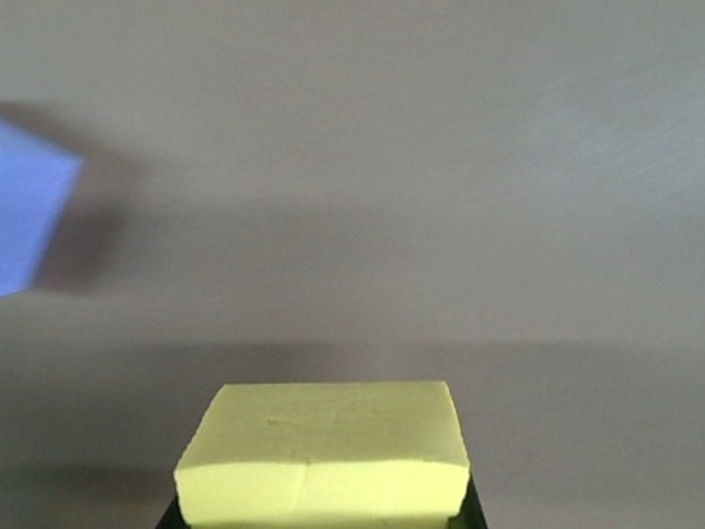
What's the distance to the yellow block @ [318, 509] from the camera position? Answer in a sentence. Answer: That's 130 millimeters.
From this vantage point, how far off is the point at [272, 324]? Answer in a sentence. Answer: It's about 278 millimeters away.
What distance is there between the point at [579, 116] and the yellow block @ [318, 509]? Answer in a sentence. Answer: That's roughly 193 millimeters.
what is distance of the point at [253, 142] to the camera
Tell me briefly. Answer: Roughly 271 millimeters.
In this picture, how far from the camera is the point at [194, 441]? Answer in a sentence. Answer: It's roughly 140 millimeters from the lens.
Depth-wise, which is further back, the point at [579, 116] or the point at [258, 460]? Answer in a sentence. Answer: The point at [579, 116] is the farther one.
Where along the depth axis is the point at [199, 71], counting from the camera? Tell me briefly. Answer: About 270 millimeters.
